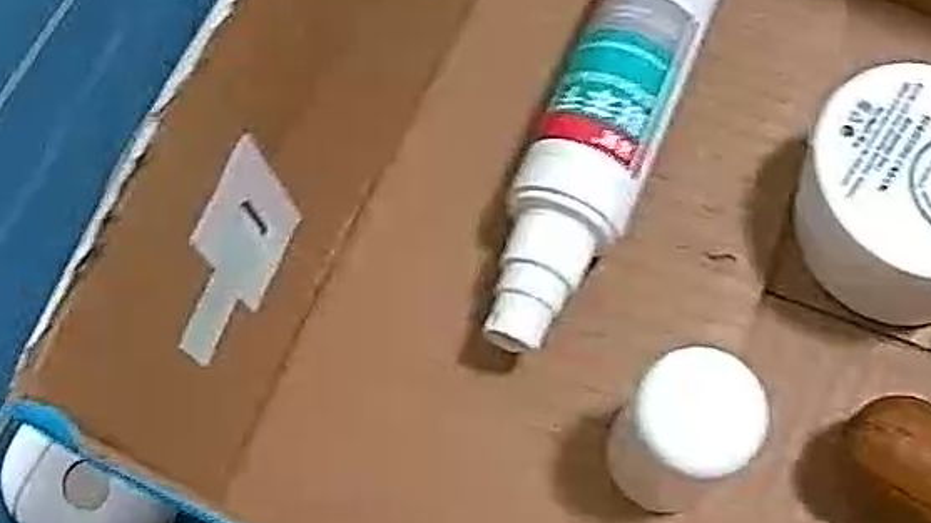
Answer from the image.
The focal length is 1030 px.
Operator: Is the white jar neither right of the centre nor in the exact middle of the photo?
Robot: No.
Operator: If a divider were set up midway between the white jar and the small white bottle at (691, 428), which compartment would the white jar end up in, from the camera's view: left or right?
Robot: Right.
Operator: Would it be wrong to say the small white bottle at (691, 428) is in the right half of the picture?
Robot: No.
